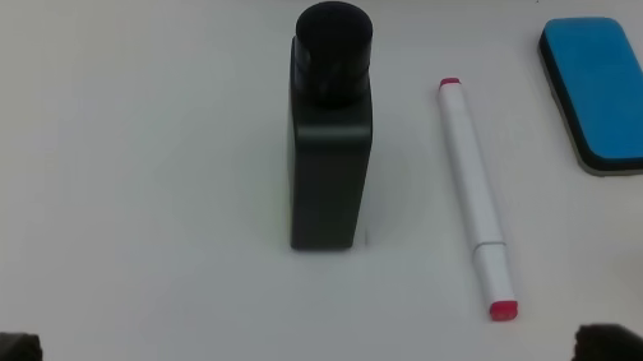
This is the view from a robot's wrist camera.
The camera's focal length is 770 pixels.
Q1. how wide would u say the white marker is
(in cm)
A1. 1.7

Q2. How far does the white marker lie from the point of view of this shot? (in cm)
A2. 42.1

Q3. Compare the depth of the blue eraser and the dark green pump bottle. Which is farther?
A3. blue eraser

